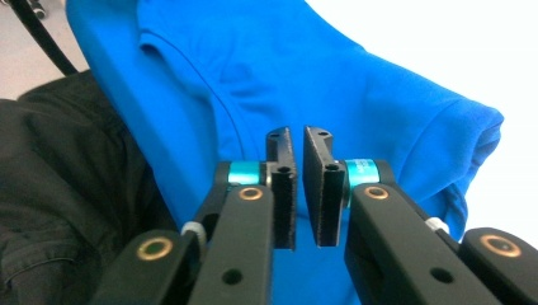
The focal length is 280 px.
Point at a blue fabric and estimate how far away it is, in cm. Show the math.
Pixel: (217, 71)
Endpoints: (114, 106), (499, 125)
Apparent size = √((499 - 114)² + (125 - 106)²) = 385 px
Real size ≈ 25.8 cm
Distance from the camera = focal length · real size / apparent size = 280 · 25.8 / 385 = 18.8 cm
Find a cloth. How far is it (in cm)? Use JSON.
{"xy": [81, 200], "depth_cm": 26.3}
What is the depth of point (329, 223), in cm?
8.9
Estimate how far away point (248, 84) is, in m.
0.191
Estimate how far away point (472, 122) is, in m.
0.168
